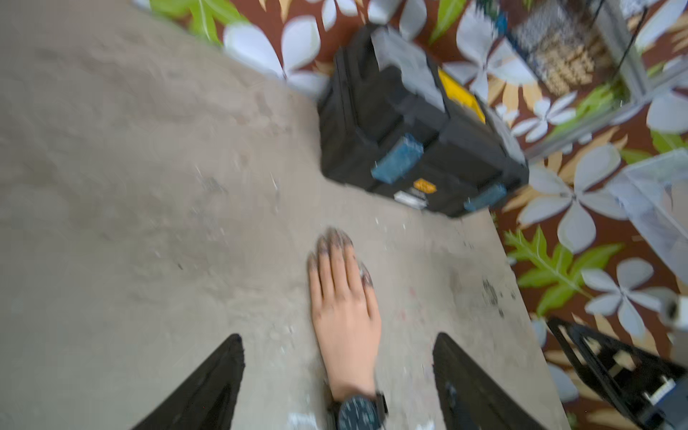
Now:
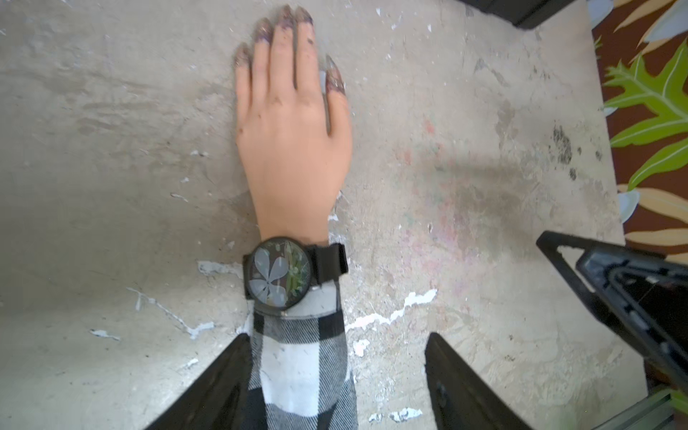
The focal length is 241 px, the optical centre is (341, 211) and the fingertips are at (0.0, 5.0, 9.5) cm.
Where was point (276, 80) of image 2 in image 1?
[339, 284]
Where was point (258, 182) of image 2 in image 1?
[333, 353]
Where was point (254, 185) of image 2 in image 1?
[329, 354]
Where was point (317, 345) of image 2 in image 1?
out of view
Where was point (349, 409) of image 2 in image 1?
out of view
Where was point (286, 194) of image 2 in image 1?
[352, 361]
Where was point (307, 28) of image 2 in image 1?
[351, 248]
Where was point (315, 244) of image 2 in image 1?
[371, 396]
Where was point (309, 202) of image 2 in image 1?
[363, 365]
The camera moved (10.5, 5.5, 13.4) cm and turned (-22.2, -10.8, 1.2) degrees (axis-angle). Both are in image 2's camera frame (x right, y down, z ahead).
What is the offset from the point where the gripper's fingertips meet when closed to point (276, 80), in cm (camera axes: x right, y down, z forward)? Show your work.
Same point in image 1: (339, 284)
Lens distortion: small
Corrected for the turn = (339, 284) rotated by (22.2, 10.8, -1.2) degrees = (385, 188)
Shift in x = 385 - 276 = 109 px
Pixels from centre = 385 - 341 = 44 px
Depth = (focal length * move right - pixels from centre * move ahead) / shift = (241 * 10.5 - 44 * 13.4) / 109 = (2530.5 - 589.6) / 109 = 1940.9 / 109 = 17.8 cm
Right of the camera ≈ -4.8 cm
Down from the camera ≈ -9.1 cm
From the fingertips = (right, down, depth) - fingertips = (-4.8, -9.1, 17.8) - (0.0, 5.0, 9.5) = (-4.8, -14.1, 8.3) cm
Between the fingers? no
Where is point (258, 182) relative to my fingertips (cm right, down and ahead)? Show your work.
Same point in image 1: (333, 353)
Lens distortion: small
Corrected for the turn = (333, 353) rotated by (22.2, 10.8, -1.2) degrees = (379, 247)
Shift in x = 379 - 258 = 121 px
Pixels from centre = 379 - 341 = 38 px
Depth = (focal length * move right - pixels from centre * move ahead) / shift = (241 * 10.5 - 38 * 13.4) / 121 = (2530.5 - 509.2) / 121 = 2021.3 / 121 = 16.7 cm
Right of the camera = (x - centre x) * depth / focal length = (258 - 341) * 16.7 / 241 = -5.8 cm
Down from the camera = (y - centre y) * depth / focal length = (182 - 211) * 16.7 / 241 = -2.0 cm
From the fingertips = (right, down, depth) - fingertips = (-5.8, -2.0, 16.7) - (0.0, 5.0, 9.5) = (-5.8, -7.0, 7.2) cm
Between the fingers? no
